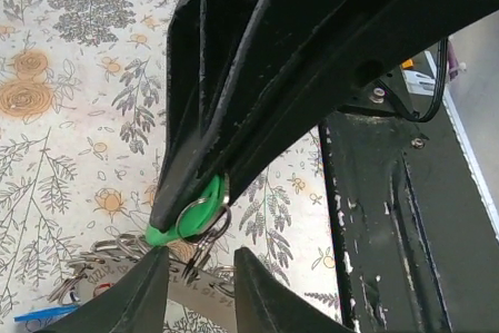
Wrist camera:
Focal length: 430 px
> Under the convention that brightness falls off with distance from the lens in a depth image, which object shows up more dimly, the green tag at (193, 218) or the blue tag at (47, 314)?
The blue tag.
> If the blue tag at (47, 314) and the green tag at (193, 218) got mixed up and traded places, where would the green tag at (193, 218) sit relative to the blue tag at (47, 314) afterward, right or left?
Left.
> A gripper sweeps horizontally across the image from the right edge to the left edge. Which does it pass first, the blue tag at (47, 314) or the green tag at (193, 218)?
The green tag.
